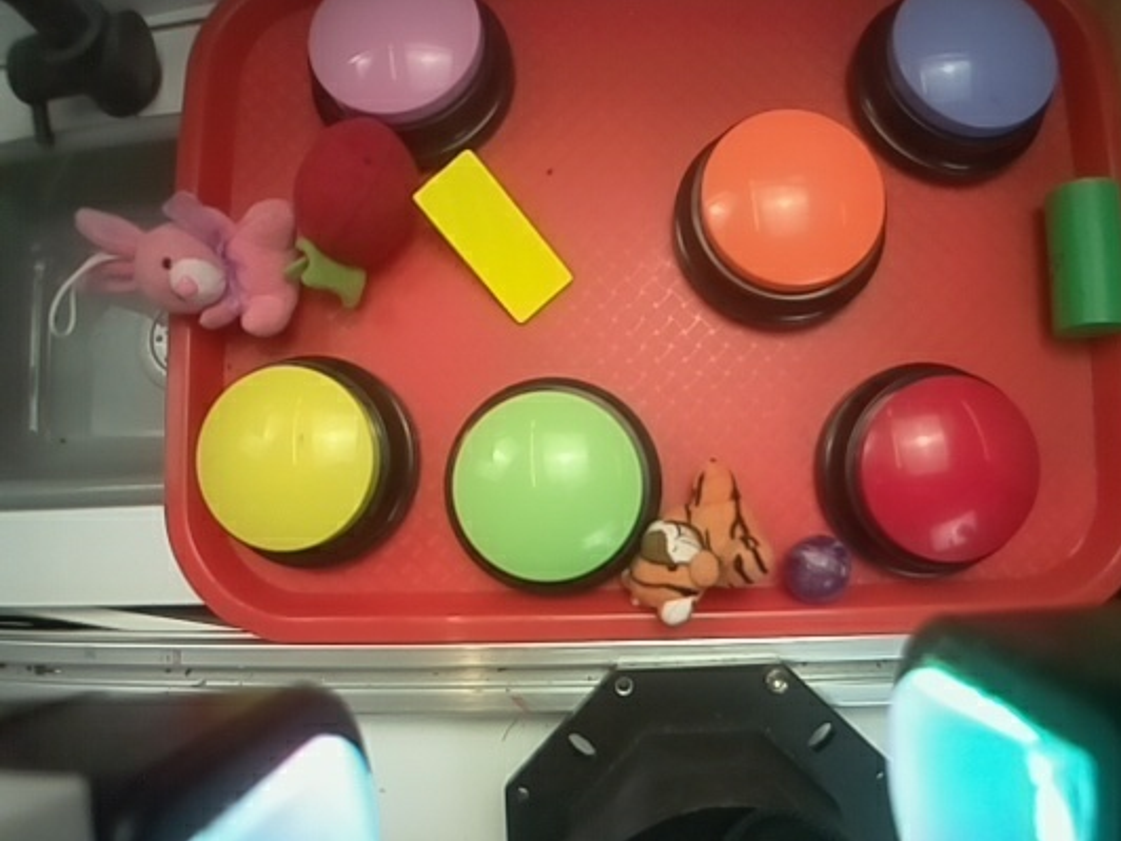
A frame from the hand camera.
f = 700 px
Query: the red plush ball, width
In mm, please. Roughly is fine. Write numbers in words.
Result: forty-five millimetres
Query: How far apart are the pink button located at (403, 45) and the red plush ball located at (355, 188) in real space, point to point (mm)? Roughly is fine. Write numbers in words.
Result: sixty-two millimetres
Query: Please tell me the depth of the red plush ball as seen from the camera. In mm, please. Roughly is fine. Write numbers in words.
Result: two hundred fifty-five millimetres
